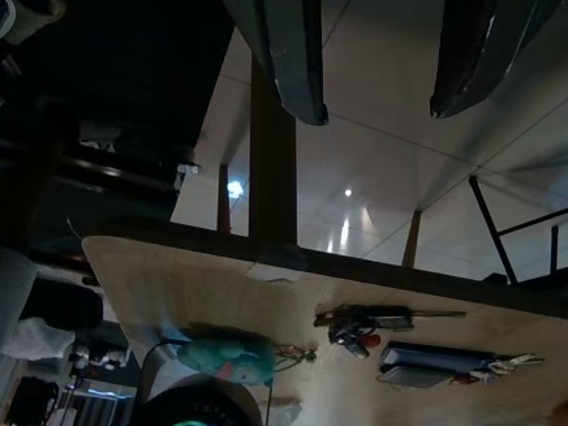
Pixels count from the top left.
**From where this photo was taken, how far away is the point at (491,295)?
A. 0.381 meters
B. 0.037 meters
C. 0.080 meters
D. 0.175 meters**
A.

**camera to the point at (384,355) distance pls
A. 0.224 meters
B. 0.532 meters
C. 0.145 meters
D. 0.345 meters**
B.

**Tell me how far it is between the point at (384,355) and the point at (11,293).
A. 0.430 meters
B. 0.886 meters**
B.

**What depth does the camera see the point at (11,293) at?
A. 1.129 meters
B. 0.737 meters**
A.

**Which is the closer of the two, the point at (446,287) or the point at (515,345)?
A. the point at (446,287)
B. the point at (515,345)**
A.

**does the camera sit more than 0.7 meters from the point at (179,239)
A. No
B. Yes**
A.

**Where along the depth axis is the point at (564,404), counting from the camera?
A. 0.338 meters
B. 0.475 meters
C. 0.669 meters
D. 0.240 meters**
C.

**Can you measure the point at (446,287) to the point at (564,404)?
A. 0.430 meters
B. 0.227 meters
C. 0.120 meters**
A.

